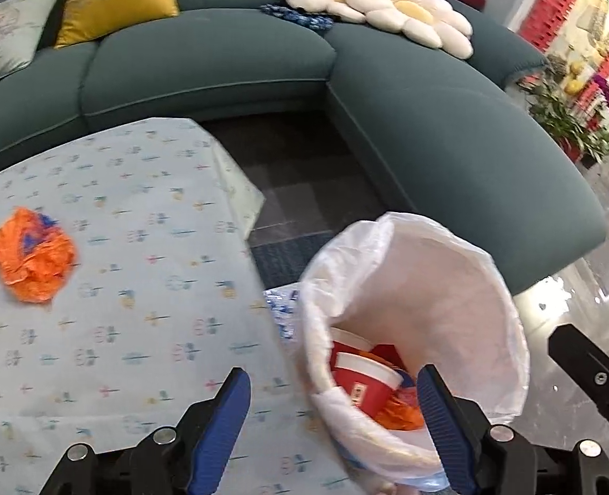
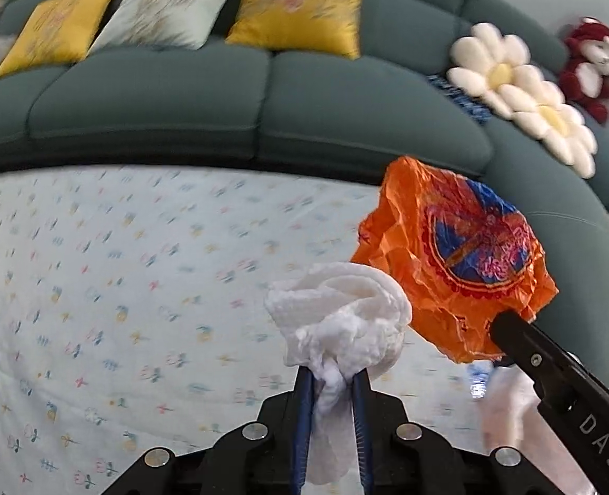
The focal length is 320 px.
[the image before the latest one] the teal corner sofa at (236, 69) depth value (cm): 74
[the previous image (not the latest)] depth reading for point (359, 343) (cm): 48
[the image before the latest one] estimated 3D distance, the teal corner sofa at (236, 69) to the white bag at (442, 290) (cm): 72
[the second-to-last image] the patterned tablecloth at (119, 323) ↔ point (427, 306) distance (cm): 37
